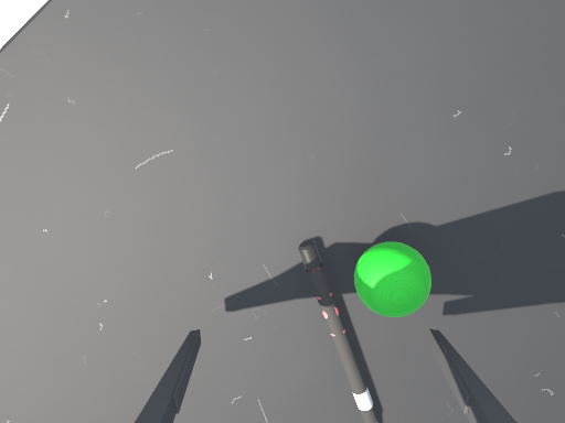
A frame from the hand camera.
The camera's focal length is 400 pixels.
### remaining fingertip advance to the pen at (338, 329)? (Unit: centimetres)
0.9 centimetres.

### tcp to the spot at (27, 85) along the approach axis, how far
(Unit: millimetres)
20 millimetres.

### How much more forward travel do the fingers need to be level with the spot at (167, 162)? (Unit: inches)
0.7 inches.

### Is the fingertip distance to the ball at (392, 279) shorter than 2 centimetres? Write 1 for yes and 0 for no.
0

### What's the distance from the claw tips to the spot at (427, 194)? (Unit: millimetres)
73 millimetres.

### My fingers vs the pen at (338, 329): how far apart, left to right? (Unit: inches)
0.4 inches right.

